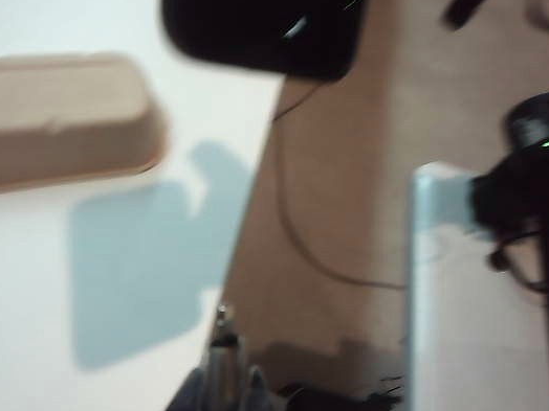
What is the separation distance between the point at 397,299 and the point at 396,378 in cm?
21.3

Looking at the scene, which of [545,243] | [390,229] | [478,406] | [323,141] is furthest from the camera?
[323,141]

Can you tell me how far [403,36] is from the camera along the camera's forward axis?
79.94 inches

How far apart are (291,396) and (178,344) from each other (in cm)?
68.9

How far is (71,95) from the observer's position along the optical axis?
380mm

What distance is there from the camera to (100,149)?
393 mm

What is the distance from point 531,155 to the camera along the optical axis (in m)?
0.405

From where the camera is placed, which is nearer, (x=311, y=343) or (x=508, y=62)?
(x=311, y=343)

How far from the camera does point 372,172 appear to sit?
1.576 m

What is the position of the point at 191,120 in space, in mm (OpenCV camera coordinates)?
(-83, -84, 470)

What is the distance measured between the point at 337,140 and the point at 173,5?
1510 mm

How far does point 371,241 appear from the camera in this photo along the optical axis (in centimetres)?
142.4

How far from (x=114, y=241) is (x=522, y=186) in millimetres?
352

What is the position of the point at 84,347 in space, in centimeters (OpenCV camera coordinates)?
(-13.4, 10.0, 33.8)

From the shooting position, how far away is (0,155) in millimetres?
367

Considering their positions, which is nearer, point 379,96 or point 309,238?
point 309,238

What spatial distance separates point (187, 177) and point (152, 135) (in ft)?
0.158

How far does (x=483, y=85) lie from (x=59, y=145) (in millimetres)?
1985

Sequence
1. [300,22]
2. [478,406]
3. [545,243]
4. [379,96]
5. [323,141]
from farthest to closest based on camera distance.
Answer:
[379,96] → [323,141] → [545,243] → [478,406] → [300,22]

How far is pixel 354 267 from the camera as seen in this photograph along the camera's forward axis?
53.50 inches

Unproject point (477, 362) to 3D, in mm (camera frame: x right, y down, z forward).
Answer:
(177, 137, 420)

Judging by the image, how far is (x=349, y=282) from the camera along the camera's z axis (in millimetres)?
1326

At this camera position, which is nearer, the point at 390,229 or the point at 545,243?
the point at 545,243
